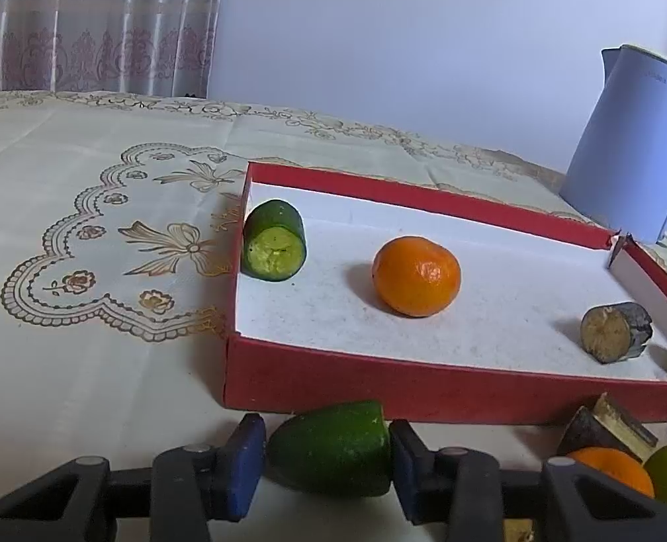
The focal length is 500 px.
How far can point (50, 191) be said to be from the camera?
0.303m

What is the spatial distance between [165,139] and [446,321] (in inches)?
12.83

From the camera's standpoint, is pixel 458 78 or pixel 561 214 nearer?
pixel 561 214

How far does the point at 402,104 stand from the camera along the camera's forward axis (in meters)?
1.166

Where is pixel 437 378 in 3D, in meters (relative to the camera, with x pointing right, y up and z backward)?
(0.037, -0.038, -0.171)

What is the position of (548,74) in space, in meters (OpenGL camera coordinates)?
(0.502, 0.469, -1.017)

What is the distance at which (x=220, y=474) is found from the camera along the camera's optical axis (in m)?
0.100

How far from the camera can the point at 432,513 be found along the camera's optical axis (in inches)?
3.85

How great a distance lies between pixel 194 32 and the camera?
1.199 meters

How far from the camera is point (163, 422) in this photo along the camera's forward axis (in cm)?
16.1

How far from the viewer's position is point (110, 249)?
25.3cm

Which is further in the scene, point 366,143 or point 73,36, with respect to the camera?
point 73,36

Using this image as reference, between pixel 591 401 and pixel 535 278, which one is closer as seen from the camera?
pixel 591 401

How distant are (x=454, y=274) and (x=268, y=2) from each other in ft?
3.831

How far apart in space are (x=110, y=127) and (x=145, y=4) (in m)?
0.786

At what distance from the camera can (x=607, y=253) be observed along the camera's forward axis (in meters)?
0.381

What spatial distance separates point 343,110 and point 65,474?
122.3 centimetres

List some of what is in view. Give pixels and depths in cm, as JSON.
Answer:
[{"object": "tablecloth", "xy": [13, 288], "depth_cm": 20.5}, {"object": "red tray", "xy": [410, 390], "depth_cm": 17.4}]
